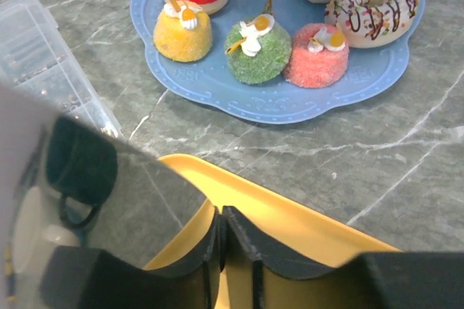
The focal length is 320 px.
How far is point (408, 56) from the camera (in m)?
0.256
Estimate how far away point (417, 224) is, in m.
0.224
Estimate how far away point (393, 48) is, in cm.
26.7
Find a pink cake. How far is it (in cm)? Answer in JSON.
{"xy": [314, 70], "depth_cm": 25.7}
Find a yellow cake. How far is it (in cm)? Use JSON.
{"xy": [183, 32], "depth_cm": 27.1}
